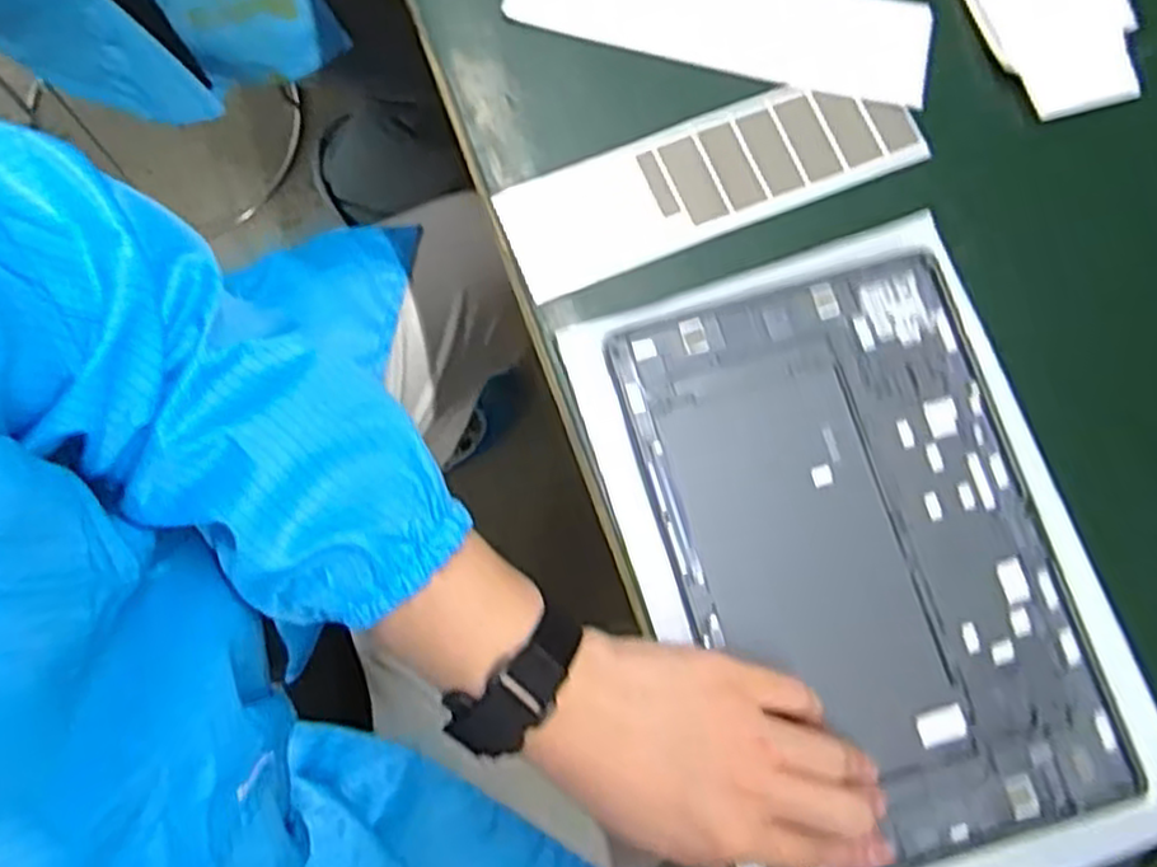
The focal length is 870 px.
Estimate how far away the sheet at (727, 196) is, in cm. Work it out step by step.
Edges: (514, 261), (908, 111)
Real size ≈ 21.4 cm
Apparent size = sqrt((908 - 514)^2 + (261 - 111)^2) = 422 px
Distance from the camera = focal length * real size / apparent size = 870 * 21.4 / 422 = 44.1 cm
